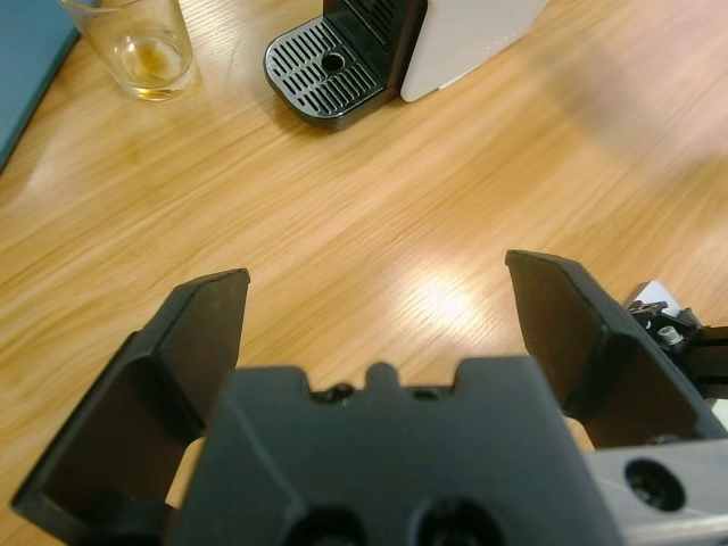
<question>how far past pixel 602,345 is pixel 271,306, depth-wise
Report lengths in inches. Write numbers in words.</question>
<answer>Seven inches</answer>
<question>For pixel 288,356 and pixel 669,255, whose distance to the camera is larger?</question>
<answer>Pixel 669,255</answer>
<question>Tell me the distance from the camera to pixel 491,230. Report lengths in inches. Write numbers in words.</question>
<answer>Twelve inches</answer>
